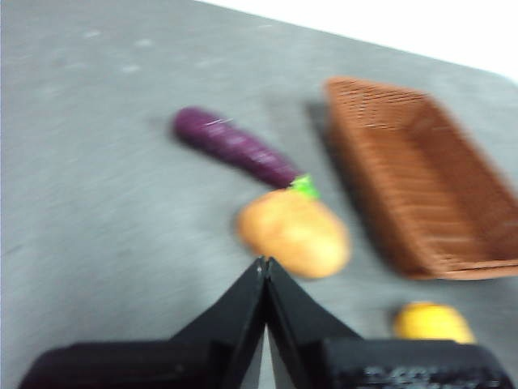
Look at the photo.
<question>Left of the end effector or right of it, where's the eggplant?</question>
<answer>Left.</answer>
<question>In a straight line, how far is the potato from the fingertips? A rough figure will do. Spell it out.</question>
<answer>Fifteen centimetres.</answer>
<question>Please report the distance between the lens and the corn. A rough figure will do. Spell it out.</question>
<answer>Twenty-nine centimetres.</answer>
<question>State whether the corn appears left or right of the gripper.</question>
<answer>Right.</answer>
<question>Please find the distance between the basket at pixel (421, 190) and the gripper's fingertips. A rough figure will do. Spell it out.</question>
<answer>Forty centimetres.</answer>
<question>How far must you still advance to be level with the eggplant? A rough figure will do. Spell it out.</question>
<answer>Twenty-five centimetres.</answer>
